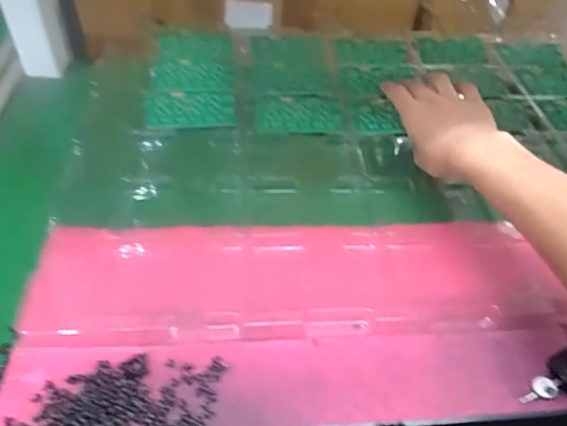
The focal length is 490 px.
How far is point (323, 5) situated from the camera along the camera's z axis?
1584 millimetres

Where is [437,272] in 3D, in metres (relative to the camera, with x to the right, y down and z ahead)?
(0.131, 0.051, 0.414)

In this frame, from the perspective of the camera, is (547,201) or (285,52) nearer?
(547,201)

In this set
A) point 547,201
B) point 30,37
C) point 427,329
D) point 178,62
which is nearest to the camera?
point 547,201

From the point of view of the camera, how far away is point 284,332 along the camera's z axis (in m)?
0.370

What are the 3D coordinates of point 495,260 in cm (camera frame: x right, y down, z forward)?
(18.5, 4.1, 42.6)

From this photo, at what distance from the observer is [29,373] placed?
0.335m

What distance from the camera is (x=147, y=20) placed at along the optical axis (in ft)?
3.405

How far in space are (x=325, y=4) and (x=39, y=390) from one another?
1516 mm

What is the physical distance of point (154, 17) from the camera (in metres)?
1.039

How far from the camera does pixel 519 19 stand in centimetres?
115.8

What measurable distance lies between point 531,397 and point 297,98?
370 millimetres

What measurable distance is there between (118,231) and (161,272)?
0.058 meters

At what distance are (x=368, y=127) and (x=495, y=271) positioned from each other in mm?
215

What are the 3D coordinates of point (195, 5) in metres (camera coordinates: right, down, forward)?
(-0.189, -0.446, 1.049)

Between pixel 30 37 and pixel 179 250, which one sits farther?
pixel 30 37

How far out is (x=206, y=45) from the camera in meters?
0.609

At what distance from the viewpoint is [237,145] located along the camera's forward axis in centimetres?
50.2

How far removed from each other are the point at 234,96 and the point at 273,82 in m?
0.056

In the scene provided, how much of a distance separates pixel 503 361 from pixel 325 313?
0.462 feet

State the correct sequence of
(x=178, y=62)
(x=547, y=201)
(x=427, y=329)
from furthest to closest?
1. (x=178, y=62)
2. (x=427, y=329)
3. (x=547, y=201)

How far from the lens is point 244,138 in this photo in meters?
0.506

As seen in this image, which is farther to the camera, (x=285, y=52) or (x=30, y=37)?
(x=285, y=52)
